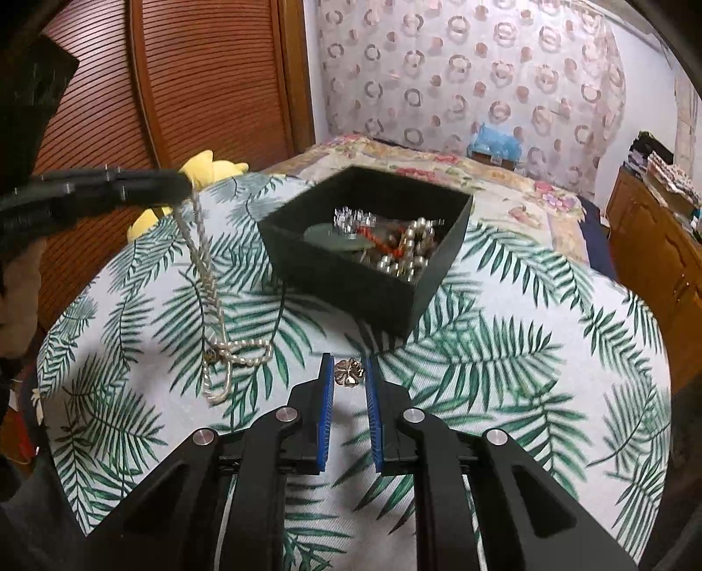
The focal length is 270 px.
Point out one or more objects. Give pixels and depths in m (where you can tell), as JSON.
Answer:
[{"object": "black box", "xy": [364, 281], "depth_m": 0.159}, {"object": "necklace", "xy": [206, 272]}, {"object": "round table", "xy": [549, 352], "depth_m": 0.159}, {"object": "small flower-shaped brooch", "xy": [349, 371], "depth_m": 0.123}]

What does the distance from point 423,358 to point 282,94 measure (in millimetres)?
1400

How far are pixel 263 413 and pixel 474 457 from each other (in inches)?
5.07

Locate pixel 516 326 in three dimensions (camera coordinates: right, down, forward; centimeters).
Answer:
(12.7, 2.2, 17.8)

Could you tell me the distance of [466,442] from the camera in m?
0.068

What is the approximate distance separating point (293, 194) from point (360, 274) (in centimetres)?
23.3

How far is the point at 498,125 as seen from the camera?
139.3 cm

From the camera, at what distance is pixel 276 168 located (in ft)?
3.353

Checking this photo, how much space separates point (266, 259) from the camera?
0.250 meters

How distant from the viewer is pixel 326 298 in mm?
202

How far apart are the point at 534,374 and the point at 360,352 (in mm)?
125

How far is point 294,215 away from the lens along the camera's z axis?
218mm

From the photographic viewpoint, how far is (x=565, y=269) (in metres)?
0.213

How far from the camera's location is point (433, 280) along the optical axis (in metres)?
0.174

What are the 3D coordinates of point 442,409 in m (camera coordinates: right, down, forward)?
(0.055, 0.067, 0.145)

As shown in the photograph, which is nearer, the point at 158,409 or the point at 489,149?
the point at 158,409

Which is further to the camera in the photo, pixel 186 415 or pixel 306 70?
pixel 306 70

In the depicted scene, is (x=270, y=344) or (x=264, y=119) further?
(x=264, y=119)
